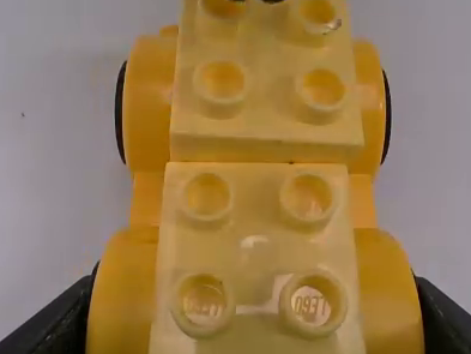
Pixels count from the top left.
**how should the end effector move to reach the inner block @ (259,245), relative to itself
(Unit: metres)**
0.002 metres to the right, 0.024 metres up and 0.011 metres back in the gripper frame.

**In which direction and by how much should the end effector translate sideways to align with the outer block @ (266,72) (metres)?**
My estimate is 0.003 metres to the right.

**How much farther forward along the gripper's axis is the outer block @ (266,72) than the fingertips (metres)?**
0.011 metres ahead.

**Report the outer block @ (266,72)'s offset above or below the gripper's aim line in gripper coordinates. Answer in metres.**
The up/down move of the end effector in its own frame that lines it up with the outer block @ (266,72) is 0.046 metres up.

